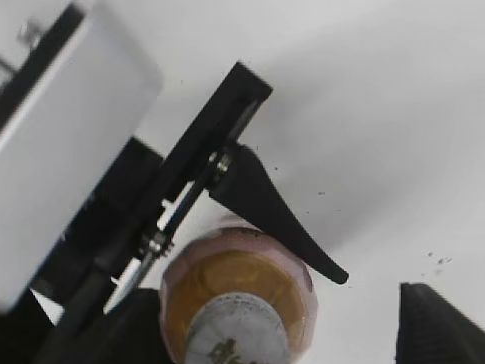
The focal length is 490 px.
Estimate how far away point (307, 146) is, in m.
0.349
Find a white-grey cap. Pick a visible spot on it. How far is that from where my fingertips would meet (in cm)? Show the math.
Where the fingertips would meet: pixel (282, 323), depth ≈ 12.1 cm
White-grey cap: pixel (237, 352), depth ≈ 13.4 cm
Ahead = object depth - fingertip depth = 13.4 - 12.1 = 1.3 cm
Right of the fingertips ≈ -1.2 cm
Down from the fingertips ≈ 1.0 cm
Straight-line distance = √(ahead² + right² + down²) = √(1.3² + (-1.2)² + 1.0²) = 2.0 cm
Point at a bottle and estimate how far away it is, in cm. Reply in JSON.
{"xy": [239, 302], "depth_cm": 14.1}
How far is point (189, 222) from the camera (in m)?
0.346
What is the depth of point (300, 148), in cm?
34.9
